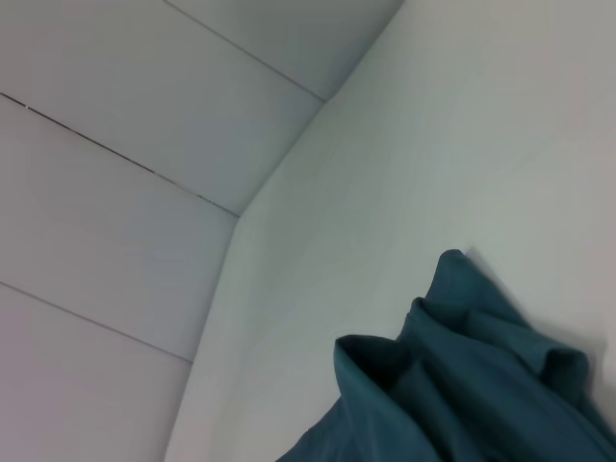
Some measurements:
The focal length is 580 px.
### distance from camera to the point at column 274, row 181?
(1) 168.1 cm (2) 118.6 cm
(2)

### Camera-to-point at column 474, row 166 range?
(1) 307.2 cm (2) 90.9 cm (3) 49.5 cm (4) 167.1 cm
(3)

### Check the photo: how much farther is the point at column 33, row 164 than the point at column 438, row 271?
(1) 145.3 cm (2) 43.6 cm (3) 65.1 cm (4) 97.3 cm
(3)

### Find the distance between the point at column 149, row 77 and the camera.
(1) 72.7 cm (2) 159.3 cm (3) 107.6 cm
(3)

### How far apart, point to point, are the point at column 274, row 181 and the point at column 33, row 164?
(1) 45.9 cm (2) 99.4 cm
(1)

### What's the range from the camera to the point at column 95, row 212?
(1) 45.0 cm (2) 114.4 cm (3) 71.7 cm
(2)

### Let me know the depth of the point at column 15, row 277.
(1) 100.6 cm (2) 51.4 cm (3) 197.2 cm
(1)

